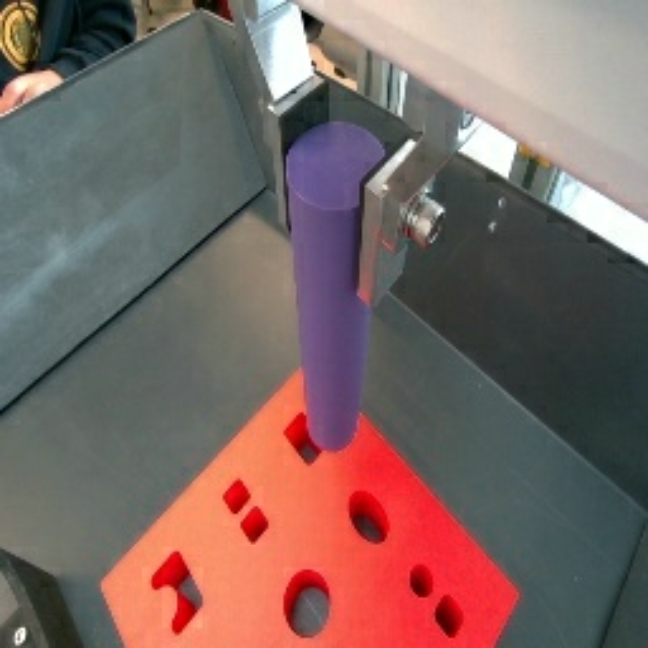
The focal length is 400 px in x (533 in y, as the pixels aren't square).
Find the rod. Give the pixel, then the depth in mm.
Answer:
(327, 317), 155 mm

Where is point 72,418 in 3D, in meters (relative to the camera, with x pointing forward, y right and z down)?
(0.430, -0.268, 0.078)

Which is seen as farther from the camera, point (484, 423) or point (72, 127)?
point (72, 127)

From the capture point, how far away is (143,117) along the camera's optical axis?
20.12 inches

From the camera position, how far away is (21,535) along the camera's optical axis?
374mm

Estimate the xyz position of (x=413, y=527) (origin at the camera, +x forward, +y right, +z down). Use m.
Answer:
(0.312, 0.077, 0.122)

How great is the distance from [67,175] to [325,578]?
450mm

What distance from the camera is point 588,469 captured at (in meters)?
0.375

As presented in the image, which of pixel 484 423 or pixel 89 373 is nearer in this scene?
pixel 484 423

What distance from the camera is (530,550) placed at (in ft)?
1.134

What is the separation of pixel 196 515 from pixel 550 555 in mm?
307

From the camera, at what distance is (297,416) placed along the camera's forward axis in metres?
0.364

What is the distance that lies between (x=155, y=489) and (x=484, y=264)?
36.1cm

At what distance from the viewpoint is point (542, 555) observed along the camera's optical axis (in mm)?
343

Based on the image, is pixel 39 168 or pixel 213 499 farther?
pixel 39 168

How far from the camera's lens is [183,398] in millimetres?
434

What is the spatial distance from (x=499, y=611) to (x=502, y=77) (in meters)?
0.304

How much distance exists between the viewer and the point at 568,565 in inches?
13.32
